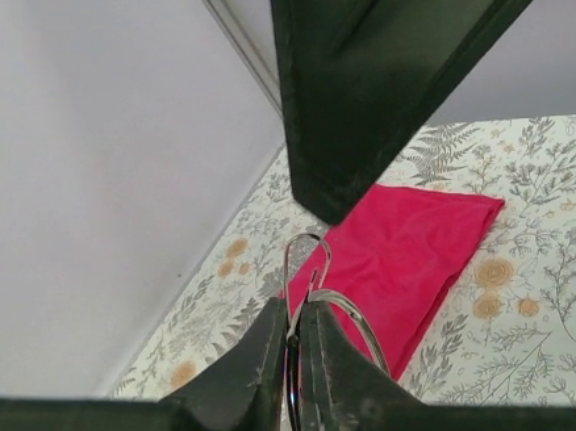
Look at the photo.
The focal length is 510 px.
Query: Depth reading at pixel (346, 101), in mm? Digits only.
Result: 104
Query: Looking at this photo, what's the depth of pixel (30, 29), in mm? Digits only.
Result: 659
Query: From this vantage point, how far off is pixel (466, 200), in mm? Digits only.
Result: 592
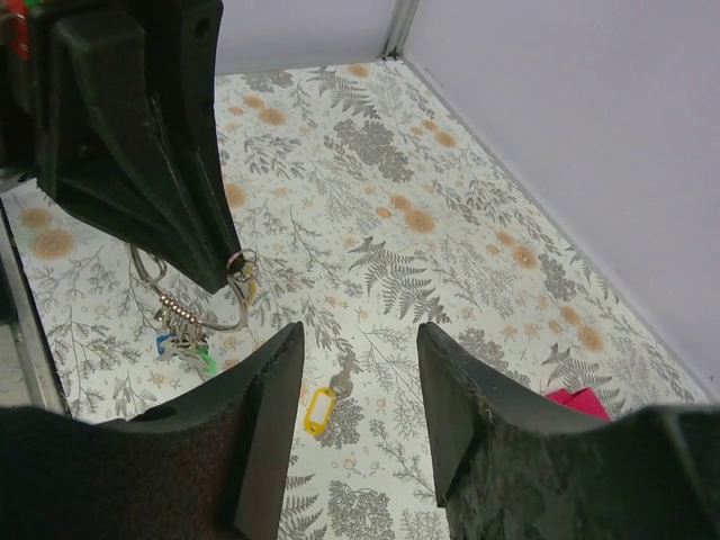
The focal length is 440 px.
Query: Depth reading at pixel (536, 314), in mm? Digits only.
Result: 604
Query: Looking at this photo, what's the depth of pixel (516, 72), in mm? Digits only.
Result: 733
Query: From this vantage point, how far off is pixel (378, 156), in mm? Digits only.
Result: 694
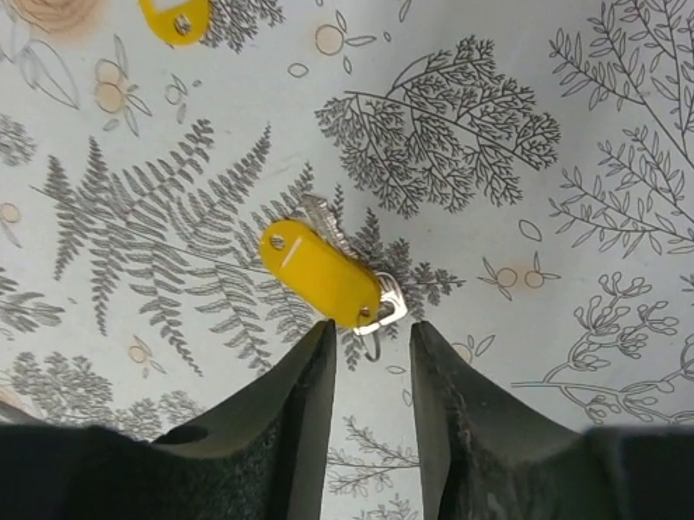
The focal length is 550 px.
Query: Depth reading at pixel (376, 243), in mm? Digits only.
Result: 188
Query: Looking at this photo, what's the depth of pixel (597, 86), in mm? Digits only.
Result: 158
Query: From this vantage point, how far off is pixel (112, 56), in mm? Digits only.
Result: 189
